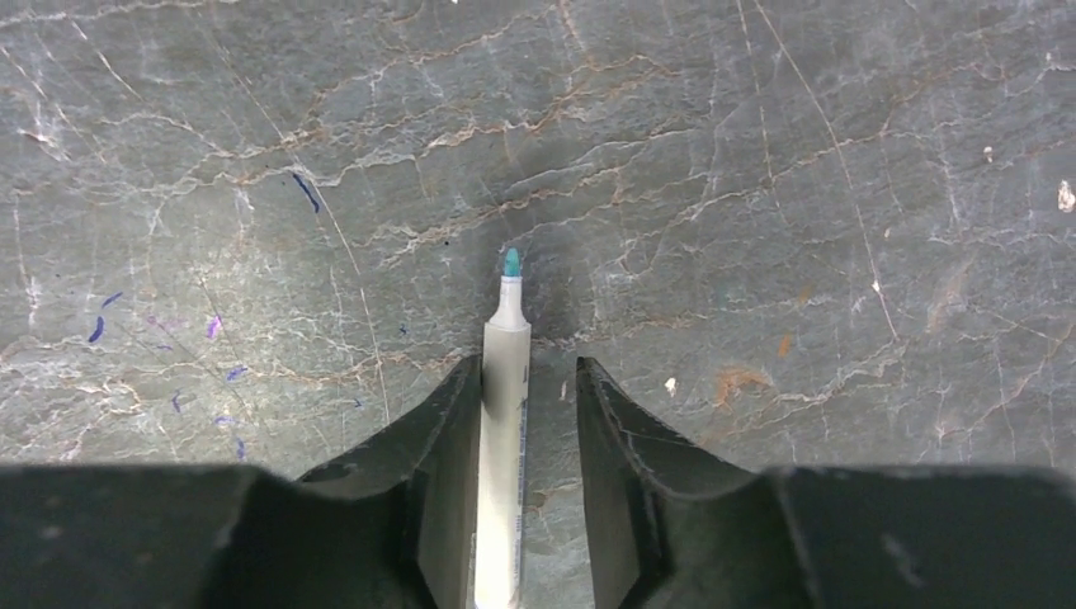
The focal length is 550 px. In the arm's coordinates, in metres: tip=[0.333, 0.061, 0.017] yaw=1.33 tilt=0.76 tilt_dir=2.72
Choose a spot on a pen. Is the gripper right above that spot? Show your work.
Pen: at (505, 341)
Where the gripper would land: (529, 368)
Gap right in the image ~ -0.007 m
Gap up in the image ~ 0.008 m
Image right, in the arm's axes = (cos(yaw), sin(yaw)) = (cos(1.33), sin(1.33)) = (0.238, 0.971)
Image up, in the arm's axes = (-sin(yaw), cos(yaw)) = (-0.971, 0.238)
Move = gap right * image right + gap up * image up = -0.007 * (0.238, 0.971) + 0.008 * (-0.971, 0.238) = (-0.009, -0.005) m
New position = tip + move = (0.333, 0.061) + (-0.009, -0.005) = (0.324, 0.056) m
Length of the move = sqrt((-0.009)**2 + (-0.005)**2) = 0.010 m
Lined up (within 0.02 m)? 0.010 < 0.02, so yes
